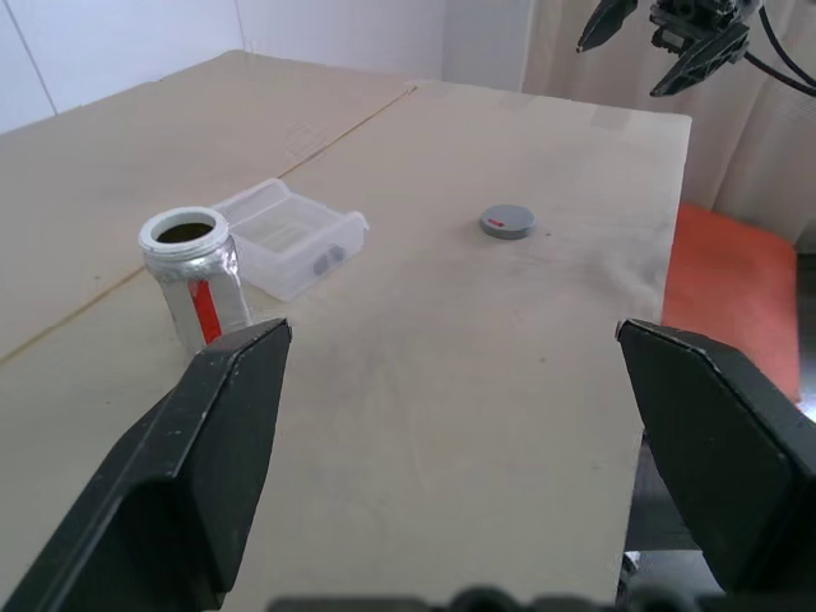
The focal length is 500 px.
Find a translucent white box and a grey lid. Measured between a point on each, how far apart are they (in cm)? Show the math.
Translucent white box: pixel (276, 217), depth: about 44.4 cm
Grey lid: pixel (505, 222), depth: about 43.8 cm
Difference in the image plane: about 20.3 cm
Depth difference = 44.4 - 43.8 = 0.6 cm
Total distance = sqrt(difference in the image plane^2 + depth difference^2) = sqrt(20.3^2 + 0.6^2) = 20.3 cm
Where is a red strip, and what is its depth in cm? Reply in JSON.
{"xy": [199, 287], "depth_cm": 25.6}
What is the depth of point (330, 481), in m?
0.26
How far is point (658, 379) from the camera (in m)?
0.09
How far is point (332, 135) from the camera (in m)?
0.61
